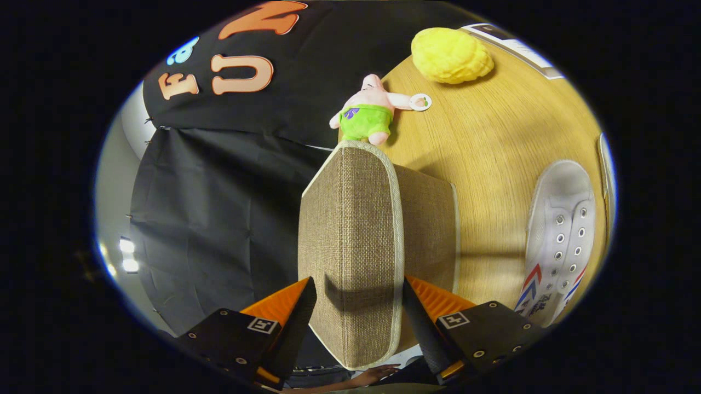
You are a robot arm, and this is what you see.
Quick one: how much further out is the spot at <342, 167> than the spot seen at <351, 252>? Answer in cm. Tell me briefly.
Depth difference is 2.0 cm.
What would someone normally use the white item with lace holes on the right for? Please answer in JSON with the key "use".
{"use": "wearing on a foot"}
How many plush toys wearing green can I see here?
Just one
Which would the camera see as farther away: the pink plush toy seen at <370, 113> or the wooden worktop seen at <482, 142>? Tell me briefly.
The pink plush toy is further.
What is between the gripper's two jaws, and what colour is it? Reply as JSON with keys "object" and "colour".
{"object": "woven fabric box-like item", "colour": "tan"}
